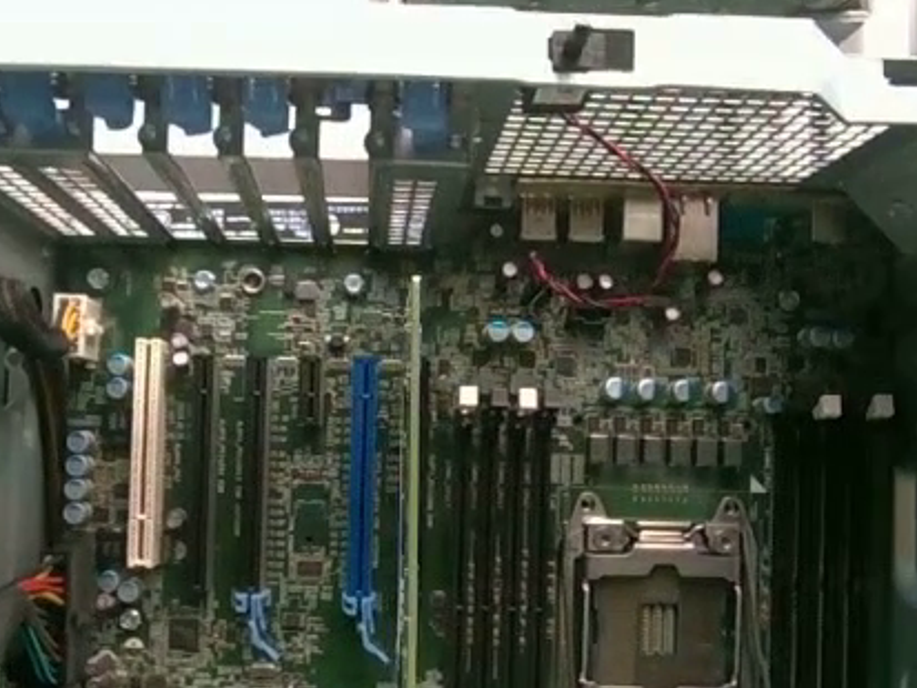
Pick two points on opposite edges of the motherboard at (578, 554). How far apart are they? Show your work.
Actual span ≈ 30.7 cm
Endpoints: (95, 561), (888, 550)
Span in pixels = √((888 - 95)² + (561 - 550)²) = 793 px
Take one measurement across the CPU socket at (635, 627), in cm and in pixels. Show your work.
Actual span ≈ 7.7 cm
Endpoints: (560, 625), (757, 631)
Span in pixels = √((757 - 560)² + (631 - 625)²) = 197 px
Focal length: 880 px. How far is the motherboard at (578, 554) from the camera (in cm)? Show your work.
Distance from the camera = focal length × actual span / span in pixels = 880 × 30.7 / 793 = 34.1 cm
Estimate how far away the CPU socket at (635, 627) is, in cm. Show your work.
Distance from the camera = focal length × actual span / span in pixels = 880 × 7.7 / 197 = 34.4 cm
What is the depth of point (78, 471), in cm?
33.1
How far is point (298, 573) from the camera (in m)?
0.337
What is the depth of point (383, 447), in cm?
33.9
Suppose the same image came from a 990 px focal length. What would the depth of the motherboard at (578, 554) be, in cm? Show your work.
Distance from the camera = focal length × actual span / span in pixels = 990 × 30.7 / 793 = 38.3 cm
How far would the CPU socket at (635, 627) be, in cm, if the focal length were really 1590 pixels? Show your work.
Distance from the camera = focal length × actual span / span in pixels = 1590 × 7.7 / 197 = 62.1 cm
